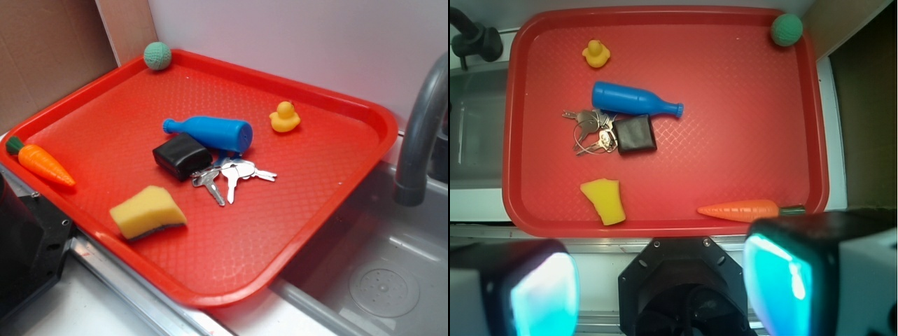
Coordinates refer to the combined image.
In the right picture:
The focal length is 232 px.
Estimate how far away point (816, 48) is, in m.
0.301
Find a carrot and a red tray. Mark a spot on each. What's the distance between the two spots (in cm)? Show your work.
Carrot: pixel (741, 209), depth ≈ 27.9 cm
Red tray: pixel (744, 141), depth ≈ 30.6 cm
Difference in the image plane ≈ 8.8 cm
Depth difference = 30.6 - 27.9 = 2.7 cm
Straight-line distance = sqrt(difference in the image plane^2 + depth difference^2) = sqrt(8.8^2 + 2.7^2) = 9.2 cm
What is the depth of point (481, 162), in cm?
30.8
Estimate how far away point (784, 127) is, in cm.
30.9
